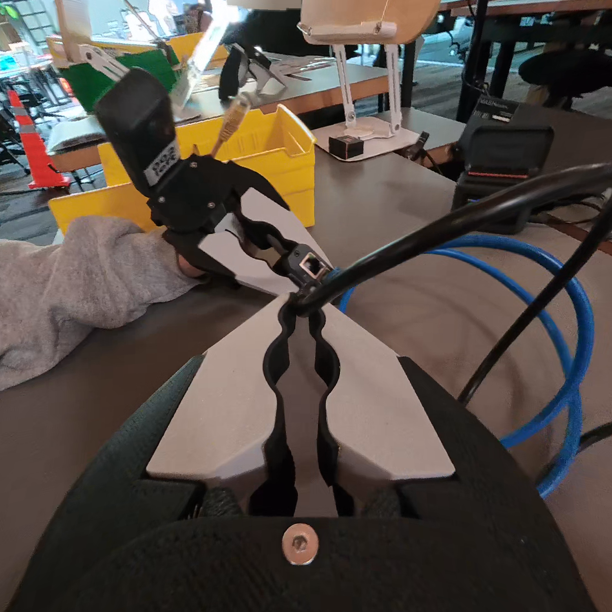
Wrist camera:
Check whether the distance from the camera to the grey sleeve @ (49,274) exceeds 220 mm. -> yep
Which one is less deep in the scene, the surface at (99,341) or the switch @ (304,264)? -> the switch @ (304,264)
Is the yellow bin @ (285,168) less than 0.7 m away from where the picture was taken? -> yep
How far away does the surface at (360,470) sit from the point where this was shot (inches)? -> 2.6 in
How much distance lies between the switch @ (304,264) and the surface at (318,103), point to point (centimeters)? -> 63.2 cm
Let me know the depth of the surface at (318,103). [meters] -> 0.717 m
